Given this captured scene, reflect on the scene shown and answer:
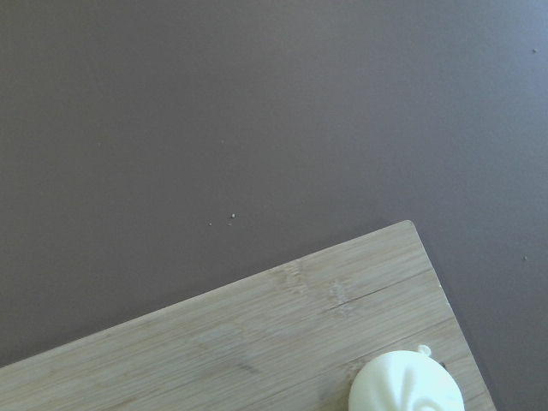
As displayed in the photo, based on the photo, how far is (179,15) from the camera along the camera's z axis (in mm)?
286

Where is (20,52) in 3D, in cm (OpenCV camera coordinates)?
(-16.9, -10.3, 26.4)

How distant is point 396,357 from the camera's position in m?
0.21

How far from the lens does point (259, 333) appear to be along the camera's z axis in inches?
8.80

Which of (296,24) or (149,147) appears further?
(296,24)

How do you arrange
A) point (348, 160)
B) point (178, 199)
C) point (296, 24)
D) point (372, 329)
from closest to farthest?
point (372, 329), point (178, 199), point (348, 160), point (296, 24)

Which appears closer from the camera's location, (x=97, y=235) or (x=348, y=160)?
(x=97, y=235)

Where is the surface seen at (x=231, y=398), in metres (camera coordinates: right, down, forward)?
(-0.023, 0.102, 0.213)

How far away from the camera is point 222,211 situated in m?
0.25

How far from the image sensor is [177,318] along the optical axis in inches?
8.68

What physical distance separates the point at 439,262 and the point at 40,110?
10.94 inches

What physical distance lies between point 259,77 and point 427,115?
12.5 cm

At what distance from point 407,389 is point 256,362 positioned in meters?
0.08

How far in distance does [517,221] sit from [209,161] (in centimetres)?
21.8

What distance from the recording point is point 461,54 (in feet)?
1.01

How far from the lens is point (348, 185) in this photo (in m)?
0.27

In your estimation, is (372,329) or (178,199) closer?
(372,329)

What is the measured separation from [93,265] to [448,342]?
0.705ft

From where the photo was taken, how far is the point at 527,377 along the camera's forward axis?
0.826ft

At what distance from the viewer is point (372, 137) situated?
281 millimetres

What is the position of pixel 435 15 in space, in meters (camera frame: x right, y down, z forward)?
(0.128, -0.152, 0.315)

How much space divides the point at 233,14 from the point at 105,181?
0.15 metres

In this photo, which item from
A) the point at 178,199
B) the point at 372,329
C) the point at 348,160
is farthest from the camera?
the point at 348,160
